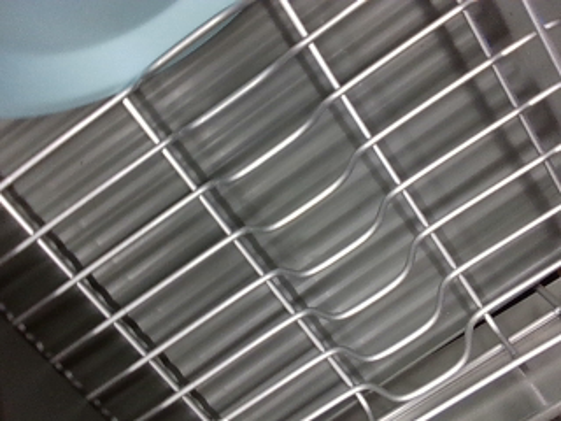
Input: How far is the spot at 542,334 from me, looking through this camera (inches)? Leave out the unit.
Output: 11.8
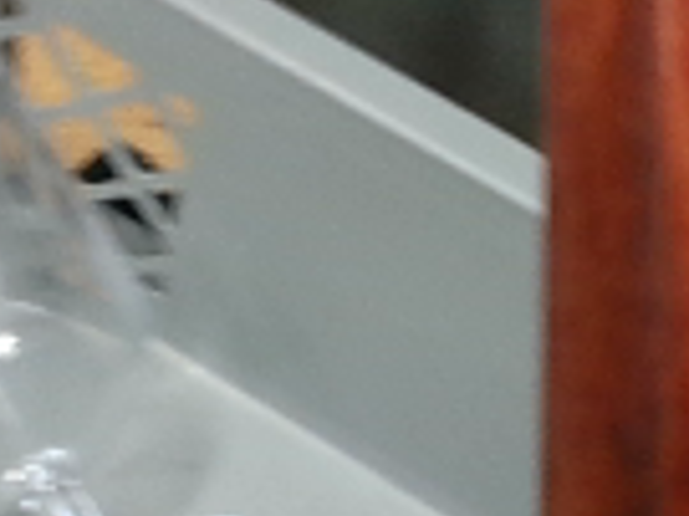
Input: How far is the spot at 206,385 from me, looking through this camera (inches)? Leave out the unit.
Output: 17.1
